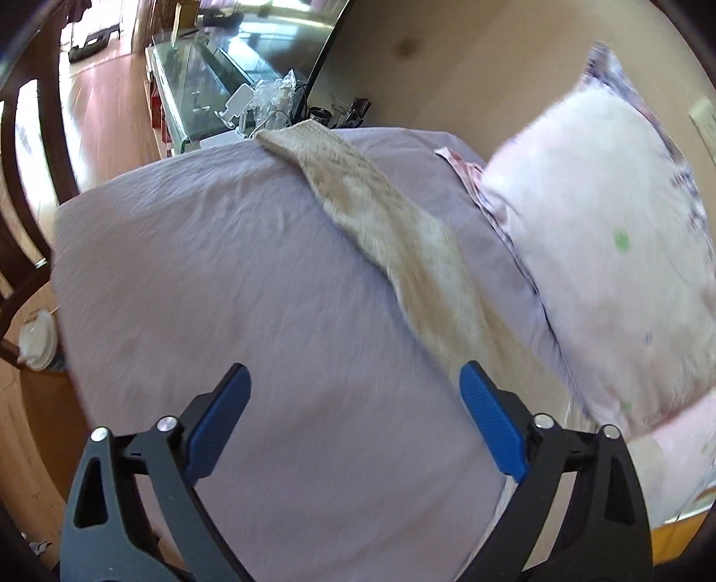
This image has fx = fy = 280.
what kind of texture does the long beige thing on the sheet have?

soft, fuzzy knit

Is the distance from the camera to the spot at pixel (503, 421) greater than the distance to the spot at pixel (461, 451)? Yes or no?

No.

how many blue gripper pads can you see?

two of them

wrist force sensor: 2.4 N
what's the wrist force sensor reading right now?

the wrist force sensor is reading 2.4 N.

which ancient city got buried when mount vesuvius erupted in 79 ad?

pompeii was buried by the eruption, along with nearby herculaneum.

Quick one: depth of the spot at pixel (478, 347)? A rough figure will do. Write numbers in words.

Two hundred twenty-five millimetres.

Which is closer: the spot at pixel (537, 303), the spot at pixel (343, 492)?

The spot at pixel (343, 492).

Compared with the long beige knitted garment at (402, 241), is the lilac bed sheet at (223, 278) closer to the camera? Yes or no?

Yes.

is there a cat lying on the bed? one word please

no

